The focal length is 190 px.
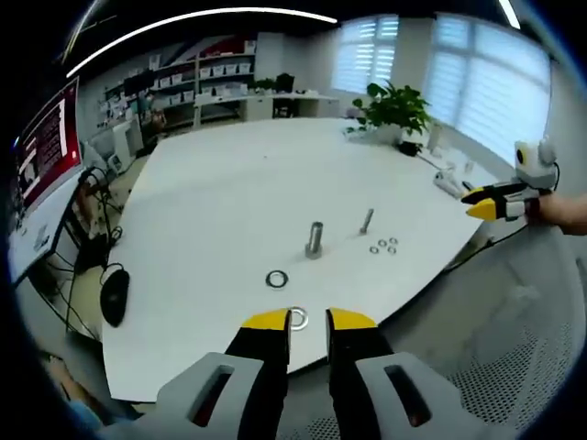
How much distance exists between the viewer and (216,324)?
0.749 feet

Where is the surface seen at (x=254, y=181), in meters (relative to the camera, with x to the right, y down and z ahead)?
(-0.141, -0.117, 0.513)

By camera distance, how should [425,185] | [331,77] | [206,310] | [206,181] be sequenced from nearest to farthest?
[206,310] → [206,181] → [425,185] → [331,77]

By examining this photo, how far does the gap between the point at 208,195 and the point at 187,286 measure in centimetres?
26.0

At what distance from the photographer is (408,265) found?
33.7 centimetres

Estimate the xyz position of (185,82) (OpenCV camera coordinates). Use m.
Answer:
(-3.218, -3.759, 3.409)

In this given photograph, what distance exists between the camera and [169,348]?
0.597 feet

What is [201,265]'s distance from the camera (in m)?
0.30

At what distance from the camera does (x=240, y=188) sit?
0.48 metres

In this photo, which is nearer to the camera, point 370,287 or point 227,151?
point 370,287

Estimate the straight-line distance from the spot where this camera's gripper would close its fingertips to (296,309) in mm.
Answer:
158

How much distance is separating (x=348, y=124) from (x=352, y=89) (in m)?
2.82

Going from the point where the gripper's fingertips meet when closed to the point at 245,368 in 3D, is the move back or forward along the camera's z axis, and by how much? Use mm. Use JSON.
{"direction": "back", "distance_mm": 71}

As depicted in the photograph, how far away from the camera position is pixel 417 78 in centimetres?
186.0

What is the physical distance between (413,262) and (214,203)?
461 millimetres

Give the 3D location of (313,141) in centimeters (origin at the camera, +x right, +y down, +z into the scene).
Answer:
(3.1, -36.1, 80.5)

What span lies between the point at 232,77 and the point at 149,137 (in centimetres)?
274.3

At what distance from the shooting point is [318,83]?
3936mm

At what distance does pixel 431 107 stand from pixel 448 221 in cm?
248.6

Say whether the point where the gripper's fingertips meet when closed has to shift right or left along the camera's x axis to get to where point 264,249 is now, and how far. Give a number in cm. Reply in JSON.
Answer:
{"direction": "left", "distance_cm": 7.2}

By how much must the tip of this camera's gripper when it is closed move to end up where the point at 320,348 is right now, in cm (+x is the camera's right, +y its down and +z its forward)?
(2.2, 11.7, 9.7)

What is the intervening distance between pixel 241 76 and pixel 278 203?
220.21 inches

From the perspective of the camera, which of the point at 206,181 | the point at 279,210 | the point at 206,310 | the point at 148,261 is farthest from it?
the point at 206,181

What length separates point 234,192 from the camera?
0.47m

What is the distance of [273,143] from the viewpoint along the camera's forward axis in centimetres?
75.0

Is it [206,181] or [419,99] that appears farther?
[419,99]

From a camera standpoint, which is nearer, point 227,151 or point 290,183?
point 290,183
